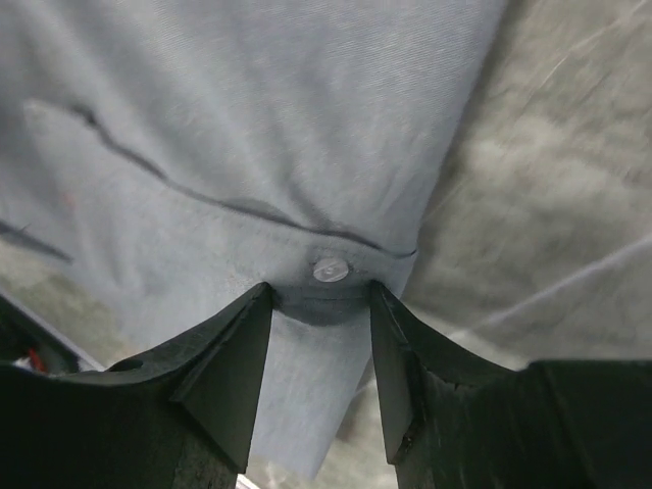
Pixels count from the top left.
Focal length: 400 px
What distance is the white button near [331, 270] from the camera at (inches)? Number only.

6

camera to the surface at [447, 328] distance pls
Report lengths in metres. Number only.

0.15

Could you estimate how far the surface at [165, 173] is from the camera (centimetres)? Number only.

18

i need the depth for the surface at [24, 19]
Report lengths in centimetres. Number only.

18

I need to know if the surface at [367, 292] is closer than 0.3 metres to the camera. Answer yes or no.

yes

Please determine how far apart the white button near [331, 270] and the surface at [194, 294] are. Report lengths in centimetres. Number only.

10

